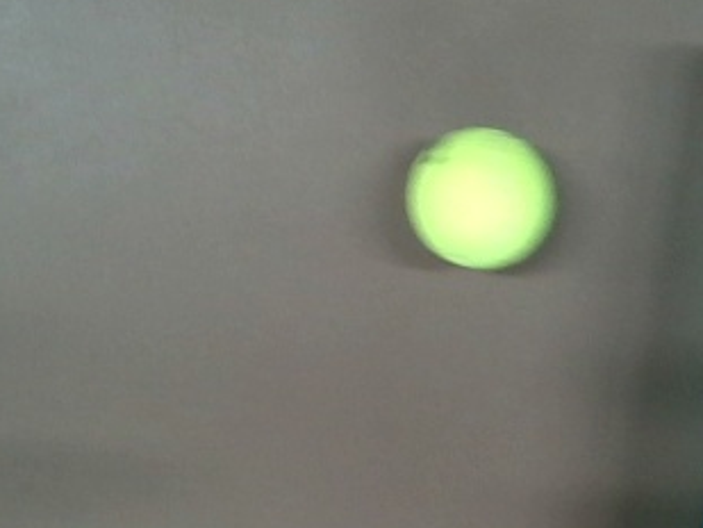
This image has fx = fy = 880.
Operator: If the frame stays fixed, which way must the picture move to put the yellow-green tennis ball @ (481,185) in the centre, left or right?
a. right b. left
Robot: b
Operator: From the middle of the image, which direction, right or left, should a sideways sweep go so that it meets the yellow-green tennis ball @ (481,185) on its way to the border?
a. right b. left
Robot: a
